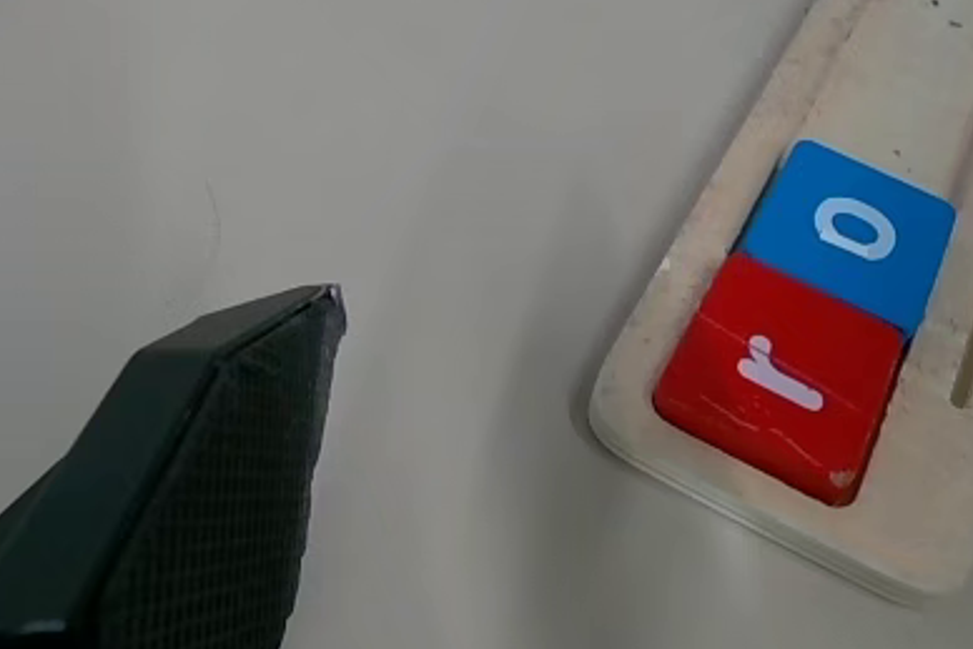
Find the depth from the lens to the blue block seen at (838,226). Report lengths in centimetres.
17.5
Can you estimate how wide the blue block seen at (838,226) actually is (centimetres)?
3.3
